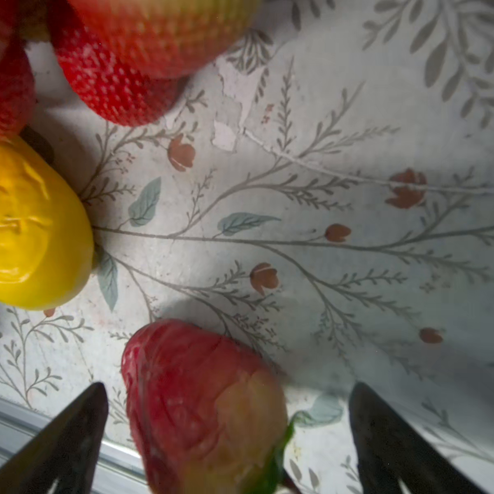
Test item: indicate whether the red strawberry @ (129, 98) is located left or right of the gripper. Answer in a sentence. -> Pretty sure it's left.
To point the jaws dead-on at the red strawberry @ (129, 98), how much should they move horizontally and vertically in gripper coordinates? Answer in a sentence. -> It's 3.0 centimetres left and 8.6 centimetres up.
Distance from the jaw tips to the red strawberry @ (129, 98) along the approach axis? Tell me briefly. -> Close to 3.3 centimetres.
